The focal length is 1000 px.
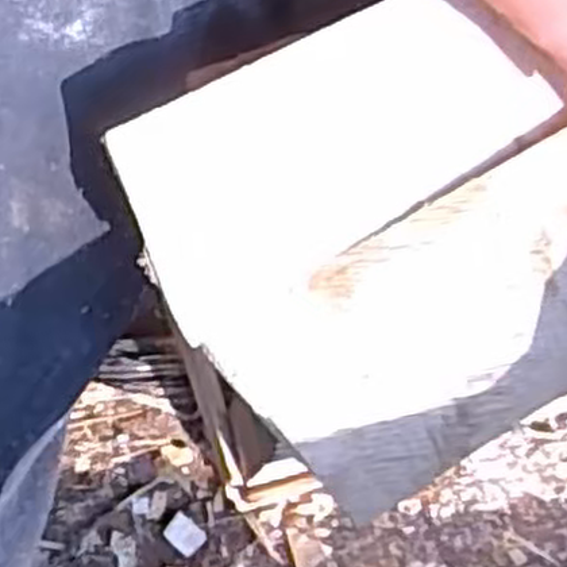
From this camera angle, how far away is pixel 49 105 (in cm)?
41.7

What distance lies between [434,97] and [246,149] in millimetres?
88

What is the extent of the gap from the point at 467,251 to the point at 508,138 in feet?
0.20

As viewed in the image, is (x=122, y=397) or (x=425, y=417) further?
(x=122, y=397)

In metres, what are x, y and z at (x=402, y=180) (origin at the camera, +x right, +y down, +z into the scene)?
(0.048, -0.042, 0.405)

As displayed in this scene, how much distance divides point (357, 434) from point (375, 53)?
164 mm

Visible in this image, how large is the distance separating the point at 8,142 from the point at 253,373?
142mm

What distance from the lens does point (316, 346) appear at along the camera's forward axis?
0.37 metres

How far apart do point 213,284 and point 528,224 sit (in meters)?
0.13

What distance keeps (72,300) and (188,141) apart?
0.322 feet

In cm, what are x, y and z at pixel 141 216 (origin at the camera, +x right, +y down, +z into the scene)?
(-5.5, -2.6, 38.1)

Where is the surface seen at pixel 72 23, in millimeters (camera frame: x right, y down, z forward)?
(-90, -111, 417)

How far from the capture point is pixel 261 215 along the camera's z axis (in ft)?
1.27

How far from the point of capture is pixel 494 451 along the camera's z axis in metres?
0.63

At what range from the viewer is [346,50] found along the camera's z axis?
0.42 m

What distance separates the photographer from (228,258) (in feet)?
1.25

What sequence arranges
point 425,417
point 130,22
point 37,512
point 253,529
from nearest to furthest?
point 425,417
point 130,22
point 37,512
point 253,529

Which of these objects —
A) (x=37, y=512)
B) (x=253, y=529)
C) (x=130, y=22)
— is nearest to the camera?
(x=130, y=22)

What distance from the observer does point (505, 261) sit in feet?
1.30

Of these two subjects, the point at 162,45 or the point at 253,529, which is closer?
the point at 162,45

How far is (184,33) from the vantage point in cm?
44.6

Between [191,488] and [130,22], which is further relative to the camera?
[191,488]

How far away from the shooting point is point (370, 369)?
14.67 inches
